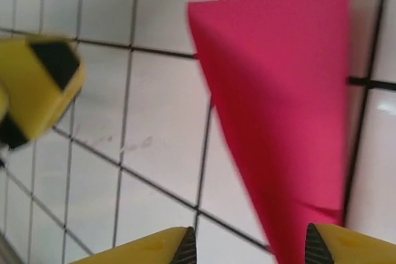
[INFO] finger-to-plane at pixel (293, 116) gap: 9.0 centimetres
